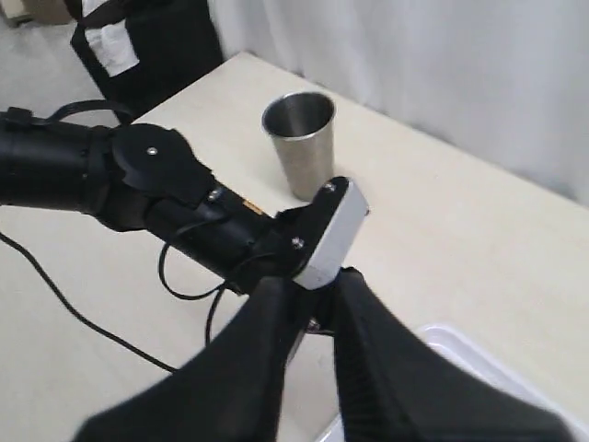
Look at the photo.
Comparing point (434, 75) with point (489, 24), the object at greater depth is point (434, 75).
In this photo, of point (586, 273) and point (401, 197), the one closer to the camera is point (586, 273).
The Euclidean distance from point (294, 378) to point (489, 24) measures 43.2 centimeters.
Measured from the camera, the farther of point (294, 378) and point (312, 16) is point (312, 16).
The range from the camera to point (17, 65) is 310.9 centimeters.
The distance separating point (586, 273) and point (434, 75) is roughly 29.6 centimeters.
